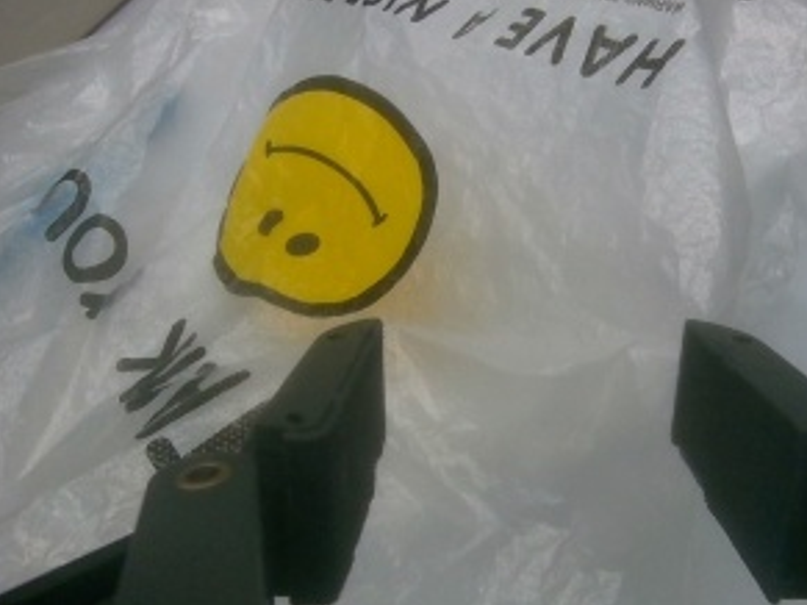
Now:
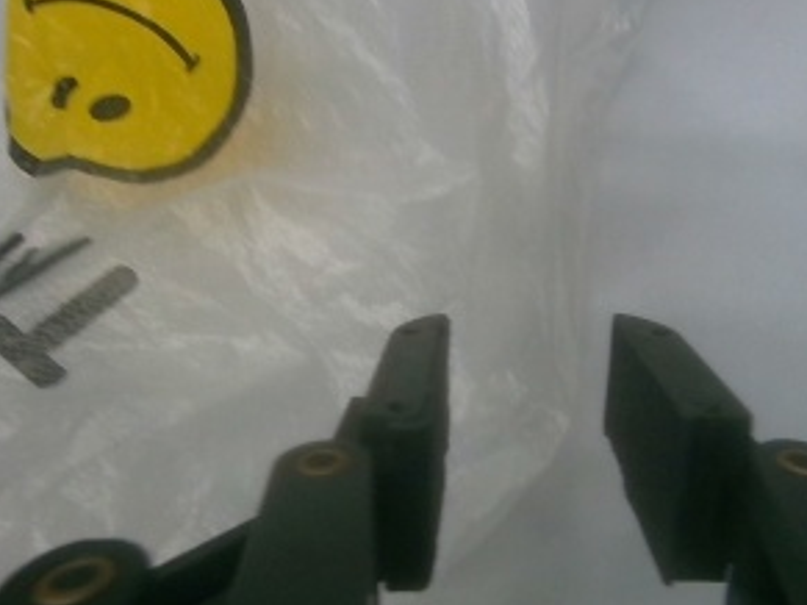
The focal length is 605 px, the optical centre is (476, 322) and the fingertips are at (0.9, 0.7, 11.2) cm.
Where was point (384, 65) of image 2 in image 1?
[546, 255]
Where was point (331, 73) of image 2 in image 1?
[496, 252]
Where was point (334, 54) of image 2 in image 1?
[503, 236]
